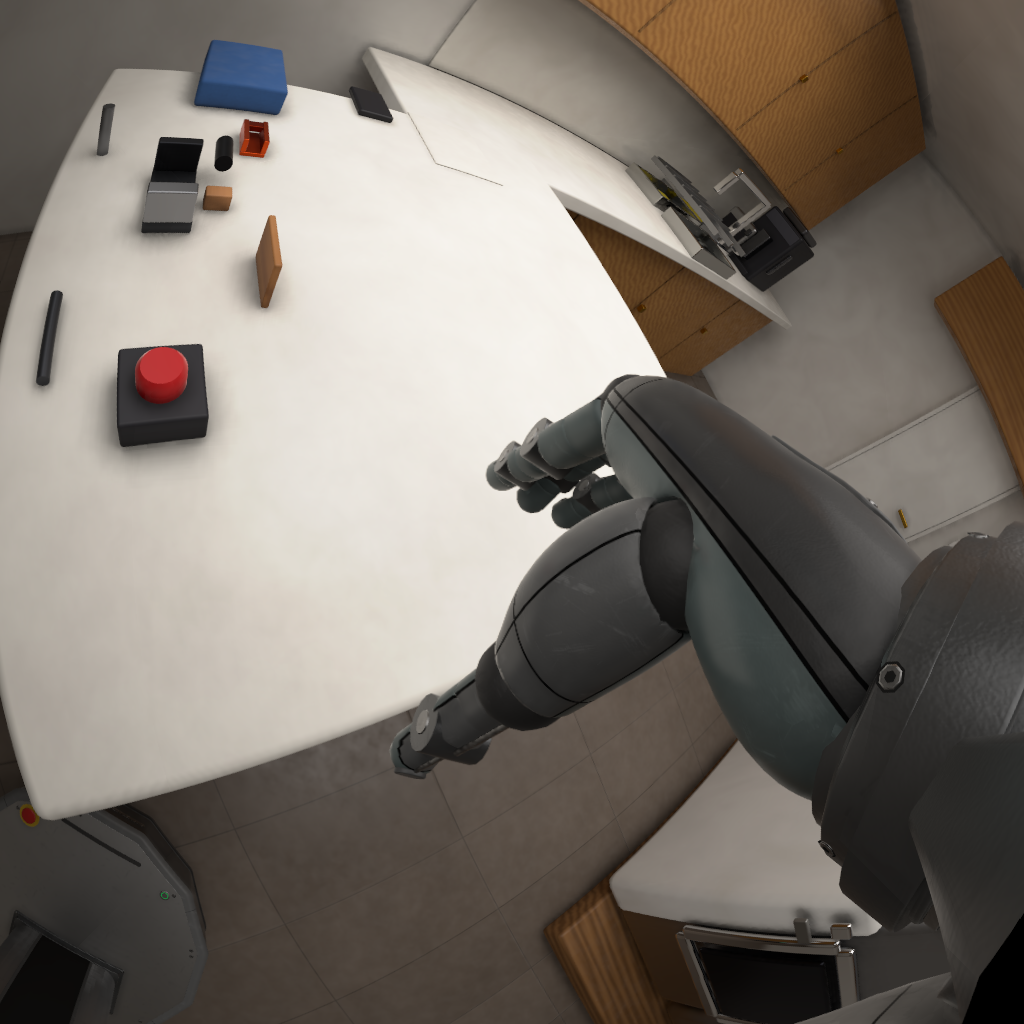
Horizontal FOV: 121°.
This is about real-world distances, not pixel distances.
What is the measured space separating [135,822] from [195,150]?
1.222m

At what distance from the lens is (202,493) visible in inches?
15.14

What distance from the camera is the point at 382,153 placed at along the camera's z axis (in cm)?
77.7

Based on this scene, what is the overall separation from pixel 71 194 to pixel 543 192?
1.130 meters

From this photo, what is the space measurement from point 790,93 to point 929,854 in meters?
2.587

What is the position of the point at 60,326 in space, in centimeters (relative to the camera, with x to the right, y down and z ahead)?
(-47.8, -19.6, 32.6)

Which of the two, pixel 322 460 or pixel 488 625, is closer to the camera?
pixel 322 460

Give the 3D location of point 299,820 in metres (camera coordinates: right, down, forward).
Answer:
(-0.557, 0.809, 1.006)

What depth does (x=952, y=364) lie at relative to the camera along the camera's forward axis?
88.36 inches

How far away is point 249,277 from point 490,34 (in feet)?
5.210

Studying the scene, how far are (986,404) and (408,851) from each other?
3.949m

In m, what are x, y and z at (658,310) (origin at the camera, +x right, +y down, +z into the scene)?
(0.789, -1.085, 2.374)

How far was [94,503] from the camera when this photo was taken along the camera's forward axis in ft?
1.033

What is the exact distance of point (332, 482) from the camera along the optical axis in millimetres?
472

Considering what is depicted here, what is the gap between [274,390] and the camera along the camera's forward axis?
0.468 m

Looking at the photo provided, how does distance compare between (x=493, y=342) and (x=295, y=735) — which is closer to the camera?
(x=295, y=735)

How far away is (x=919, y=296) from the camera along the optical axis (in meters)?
2.315

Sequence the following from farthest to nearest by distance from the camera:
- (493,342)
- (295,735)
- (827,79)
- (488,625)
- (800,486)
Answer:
(827,79) → (493,342) → (488,625) → (295,735) → (800,486)

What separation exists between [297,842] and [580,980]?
109.6 centimetres

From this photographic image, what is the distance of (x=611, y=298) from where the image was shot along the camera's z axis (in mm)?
1055

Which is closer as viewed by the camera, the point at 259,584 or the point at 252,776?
the point at 259,584

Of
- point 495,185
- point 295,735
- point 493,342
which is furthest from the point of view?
point 495,185

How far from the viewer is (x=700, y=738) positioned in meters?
2.020
